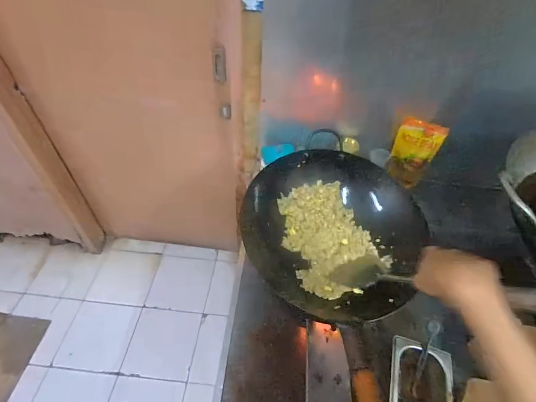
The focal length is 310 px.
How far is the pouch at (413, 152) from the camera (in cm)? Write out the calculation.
Edge pixels: (434, 123), (399, 182)
True span ≈ 20.5 cm
Span in the image = √((434 − 399)² + (182 − 123)²) = 69 px
Distance = focal length × true span ÷ span in the image = 310 × 20.5 ÷ 69 = 92.1 cm
